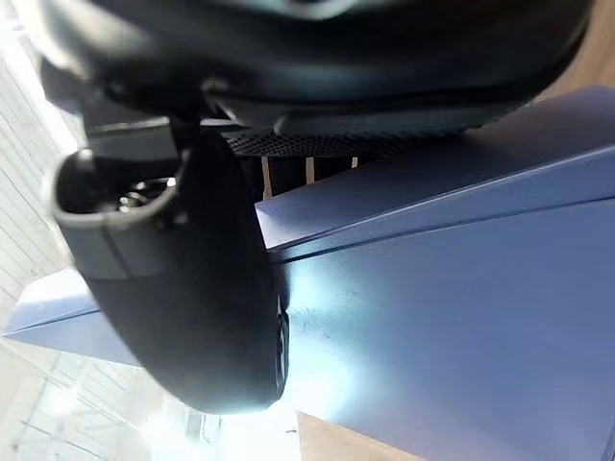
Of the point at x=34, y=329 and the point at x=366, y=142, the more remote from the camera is the point at x=34, y=329.
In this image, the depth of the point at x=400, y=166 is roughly 7.9 cm.
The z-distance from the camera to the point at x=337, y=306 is 9.2 cm.
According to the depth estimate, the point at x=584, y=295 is 7.6 cm from the camera.
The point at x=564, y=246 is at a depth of 6.8 cm.
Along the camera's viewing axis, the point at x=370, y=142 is 7.2 cm out.
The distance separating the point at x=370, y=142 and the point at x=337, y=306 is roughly 5.0 cm.
